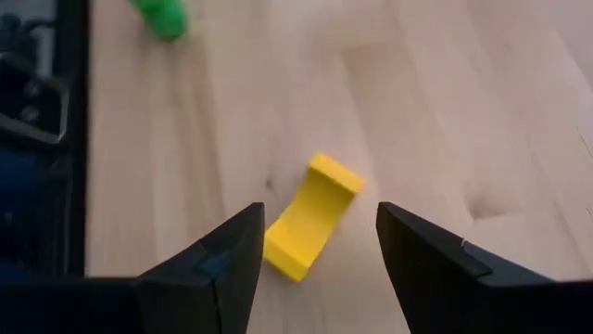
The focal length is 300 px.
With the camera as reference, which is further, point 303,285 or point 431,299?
point 303,285

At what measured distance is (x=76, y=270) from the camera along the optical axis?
185mm

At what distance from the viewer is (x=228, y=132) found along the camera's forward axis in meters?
0.200

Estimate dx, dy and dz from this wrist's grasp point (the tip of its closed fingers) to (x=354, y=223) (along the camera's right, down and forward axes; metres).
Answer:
(0.023, 0.014, 0.066)

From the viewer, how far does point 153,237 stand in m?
0.186

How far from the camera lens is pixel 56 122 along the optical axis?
193 mm

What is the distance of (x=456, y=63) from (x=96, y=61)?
261 mm

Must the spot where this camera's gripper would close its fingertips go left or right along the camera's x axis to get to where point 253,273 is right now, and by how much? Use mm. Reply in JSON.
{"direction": "left", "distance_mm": 23}

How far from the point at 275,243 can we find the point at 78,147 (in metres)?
0.160

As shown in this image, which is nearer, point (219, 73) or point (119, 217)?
point (119, 217)

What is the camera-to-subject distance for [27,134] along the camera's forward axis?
0.571 feet

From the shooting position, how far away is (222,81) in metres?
0.212

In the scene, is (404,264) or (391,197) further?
(391,197)

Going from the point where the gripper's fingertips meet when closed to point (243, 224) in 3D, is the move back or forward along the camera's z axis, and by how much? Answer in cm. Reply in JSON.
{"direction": "back", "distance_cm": 2.6}

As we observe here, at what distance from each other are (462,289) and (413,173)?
12.1 cm

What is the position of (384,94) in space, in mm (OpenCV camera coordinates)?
(57, -47, 196)

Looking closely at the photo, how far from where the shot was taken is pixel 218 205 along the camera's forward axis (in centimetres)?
18.7

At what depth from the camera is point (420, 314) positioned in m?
0.084

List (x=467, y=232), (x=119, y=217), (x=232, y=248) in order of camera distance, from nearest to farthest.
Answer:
(x=232, y=248) → (x=467, y=232) → (x=119, y=217)

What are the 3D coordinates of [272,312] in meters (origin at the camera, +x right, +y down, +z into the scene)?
(-0.013, 0.081, 0.166)

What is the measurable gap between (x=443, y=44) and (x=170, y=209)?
8.25 inches

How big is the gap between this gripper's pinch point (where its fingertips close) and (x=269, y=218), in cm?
7.8

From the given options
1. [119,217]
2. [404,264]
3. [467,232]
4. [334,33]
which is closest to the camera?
[404,264]

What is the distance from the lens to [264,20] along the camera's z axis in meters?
0.223

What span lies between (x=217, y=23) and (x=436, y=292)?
8.94 inches

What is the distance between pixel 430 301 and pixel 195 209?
148 mm

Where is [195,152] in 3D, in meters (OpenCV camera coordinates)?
(-0.066, -0.009, 0.199)
